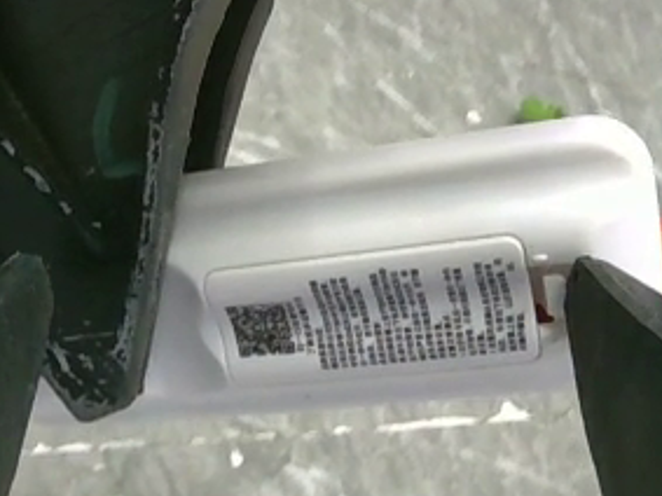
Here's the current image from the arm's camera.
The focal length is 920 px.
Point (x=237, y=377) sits 17 cm from the camera.
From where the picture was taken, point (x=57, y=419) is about 18 cm away.
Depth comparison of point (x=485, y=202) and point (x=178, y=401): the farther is point (x=178, y=401).
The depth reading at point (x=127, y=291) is 16 cm.
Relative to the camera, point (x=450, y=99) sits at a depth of 55 cm.
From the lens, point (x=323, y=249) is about 15 cm away.
